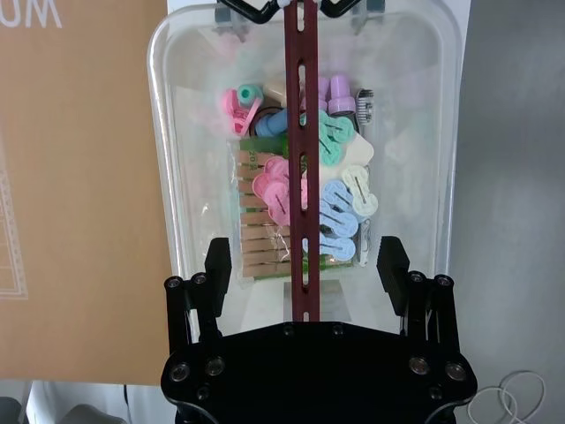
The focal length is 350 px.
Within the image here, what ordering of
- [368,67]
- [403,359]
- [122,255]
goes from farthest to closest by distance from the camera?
[122,255], [368,67], [403,359]

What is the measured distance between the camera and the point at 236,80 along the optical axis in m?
0.364

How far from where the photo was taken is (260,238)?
1.272ft

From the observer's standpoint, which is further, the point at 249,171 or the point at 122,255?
the point at 122,255

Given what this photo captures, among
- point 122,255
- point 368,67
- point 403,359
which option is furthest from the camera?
point 122,255

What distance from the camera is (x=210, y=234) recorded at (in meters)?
0.403

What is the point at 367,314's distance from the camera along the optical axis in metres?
0.384

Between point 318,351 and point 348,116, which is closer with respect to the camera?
point 318,351

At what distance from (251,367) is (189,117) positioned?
0.738 ft

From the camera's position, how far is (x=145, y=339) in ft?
1.614

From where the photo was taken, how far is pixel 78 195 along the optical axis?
1.451ft

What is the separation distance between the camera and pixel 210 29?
0.243 m

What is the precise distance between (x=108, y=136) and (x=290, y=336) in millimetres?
393

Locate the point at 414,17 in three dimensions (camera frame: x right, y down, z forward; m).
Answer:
(0.087, -0.128, 0.225)

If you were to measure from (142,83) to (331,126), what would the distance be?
0.744ft

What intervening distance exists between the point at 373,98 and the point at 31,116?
0.407 meters

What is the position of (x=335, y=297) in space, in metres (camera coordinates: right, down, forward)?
(0.063, 0.096, 0.394)

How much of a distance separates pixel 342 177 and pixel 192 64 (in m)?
0.192

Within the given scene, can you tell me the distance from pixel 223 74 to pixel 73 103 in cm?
20.9

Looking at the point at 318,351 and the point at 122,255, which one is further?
the point at 122,255

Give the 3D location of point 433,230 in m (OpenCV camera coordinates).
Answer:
(0.112, 0.013, 0.255)

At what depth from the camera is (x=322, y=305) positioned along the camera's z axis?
38.2 centimetres

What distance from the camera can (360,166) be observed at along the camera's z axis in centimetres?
37.7
